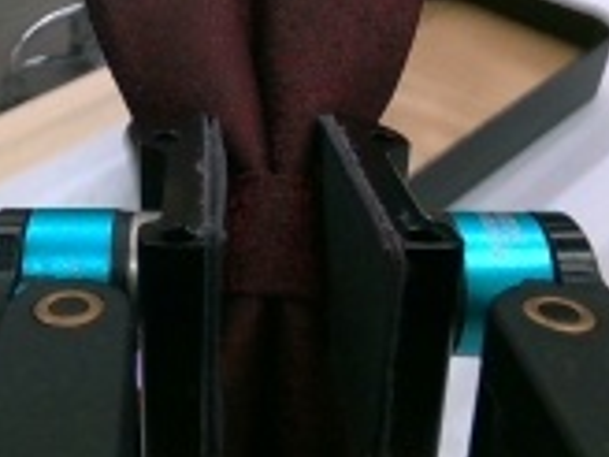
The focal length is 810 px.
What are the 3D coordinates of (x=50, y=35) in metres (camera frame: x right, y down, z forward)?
(-0.505, -0.382, 1.523)

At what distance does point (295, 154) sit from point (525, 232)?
1.40 inches

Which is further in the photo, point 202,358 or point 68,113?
point 68,113

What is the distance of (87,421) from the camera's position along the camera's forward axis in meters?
0.057

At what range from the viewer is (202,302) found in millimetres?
80

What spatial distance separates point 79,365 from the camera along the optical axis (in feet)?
0.205

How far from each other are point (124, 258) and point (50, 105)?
30.2 cm

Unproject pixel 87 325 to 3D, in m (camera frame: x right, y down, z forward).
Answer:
(-0.018, 0.008, 0.067)

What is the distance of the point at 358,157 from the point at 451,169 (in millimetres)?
204

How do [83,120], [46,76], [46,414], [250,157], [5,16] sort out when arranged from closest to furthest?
1. [46,414]
2. [250,157]
3. [83,120]
4. [46,76]
5. [5,16]

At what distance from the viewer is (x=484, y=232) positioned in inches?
3.40

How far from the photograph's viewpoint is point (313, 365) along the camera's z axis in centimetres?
10.1

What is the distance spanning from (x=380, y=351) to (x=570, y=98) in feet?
0.921

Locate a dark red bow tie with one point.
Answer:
[250, 35]

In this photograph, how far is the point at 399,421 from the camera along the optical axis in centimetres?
8.6

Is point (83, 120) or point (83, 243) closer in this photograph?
point (83, 243)

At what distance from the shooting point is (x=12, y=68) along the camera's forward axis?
1.362 meters

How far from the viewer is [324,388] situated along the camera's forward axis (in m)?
0.100
